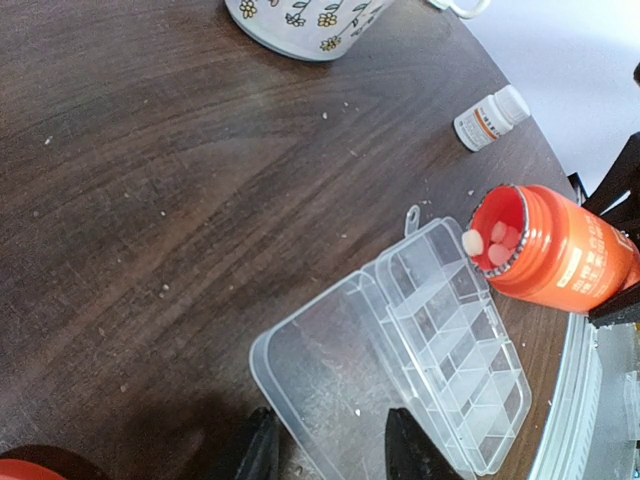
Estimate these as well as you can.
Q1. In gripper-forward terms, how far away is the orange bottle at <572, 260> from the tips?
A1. 39 millimeters

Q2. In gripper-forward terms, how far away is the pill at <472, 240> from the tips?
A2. 64 millimeters

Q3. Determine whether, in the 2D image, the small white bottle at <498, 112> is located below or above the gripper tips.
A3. above

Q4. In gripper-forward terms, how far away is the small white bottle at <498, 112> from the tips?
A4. 178 millimeters

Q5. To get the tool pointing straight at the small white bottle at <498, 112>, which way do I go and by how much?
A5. 125 millimeters right, then 92 millimeters up

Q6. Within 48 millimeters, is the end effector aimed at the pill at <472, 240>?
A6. nope

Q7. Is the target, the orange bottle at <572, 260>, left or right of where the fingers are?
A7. right

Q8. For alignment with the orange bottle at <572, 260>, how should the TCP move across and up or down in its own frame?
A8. 98 millimeters right, then 36 millimeters up

